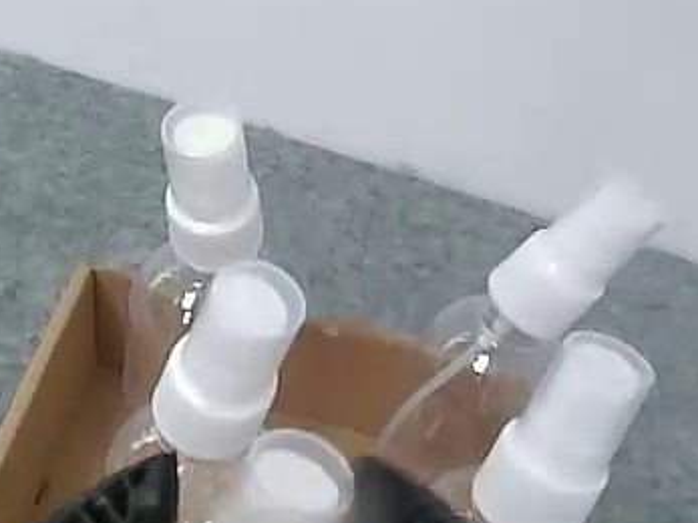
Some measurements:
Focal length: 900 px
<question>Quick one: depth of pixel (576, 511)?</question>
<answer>0.201 meters</answer>
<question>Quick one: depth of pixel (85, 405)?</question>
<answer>0.306 meters</answer>
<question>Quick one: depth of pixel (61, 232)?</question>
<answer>0.366 meters</answer>
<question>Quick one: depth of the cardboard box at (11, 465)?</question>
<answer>0.243 meters</answer>
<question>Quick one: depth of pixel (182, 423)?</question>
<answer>0.171 meters</answer>
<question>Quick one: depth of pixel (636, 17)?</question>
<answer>0.387 meters</answer>
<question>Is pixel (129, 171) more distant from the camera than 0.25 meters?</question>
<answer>yep</answer>
